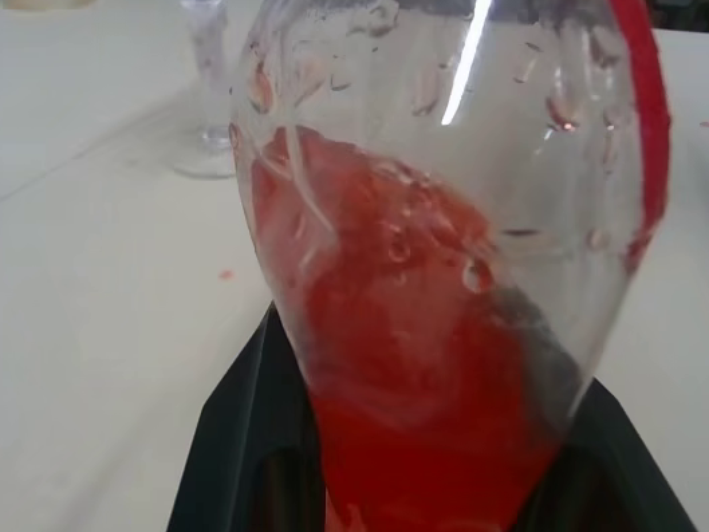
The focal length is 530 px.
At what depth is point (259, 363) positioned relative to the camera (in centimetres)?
7.0

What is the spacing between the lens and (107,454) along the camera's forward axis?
16.6 cm

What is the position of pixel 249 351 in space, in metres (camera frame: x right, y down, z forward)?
(-0.014, 0.012, 0.073)

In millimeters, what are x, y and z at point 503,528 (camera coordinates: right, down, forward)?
(19, 33, 68)

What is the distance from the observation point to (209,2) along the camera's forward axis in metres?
0.239

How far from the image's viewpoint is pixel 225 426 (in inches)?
2.49

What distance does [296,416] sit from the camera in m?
0.064

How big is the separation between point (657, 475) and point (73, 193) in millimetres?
300

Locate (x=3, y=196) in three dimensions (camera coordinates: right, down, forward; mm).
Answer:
(-192, -38, 282)

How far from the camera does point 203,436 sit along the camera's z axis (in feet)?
0.208

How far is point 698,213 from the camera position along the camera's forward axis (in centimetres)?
27.1

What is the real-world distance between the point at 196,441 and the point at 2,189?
0.964 feet

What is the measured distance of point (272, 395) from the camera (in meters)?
0.066

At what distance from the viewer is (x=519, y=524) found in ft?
0.227
